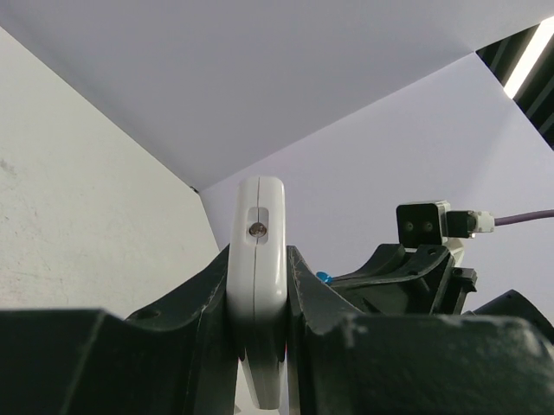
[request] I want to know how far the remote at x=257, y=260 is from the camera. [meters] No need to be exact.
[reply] 0.09 m
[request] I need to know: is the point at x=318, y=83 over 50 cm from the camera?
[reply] yes
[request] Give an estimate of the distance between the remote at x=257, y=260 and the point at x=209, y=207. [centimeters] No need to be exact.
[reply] 96 cm
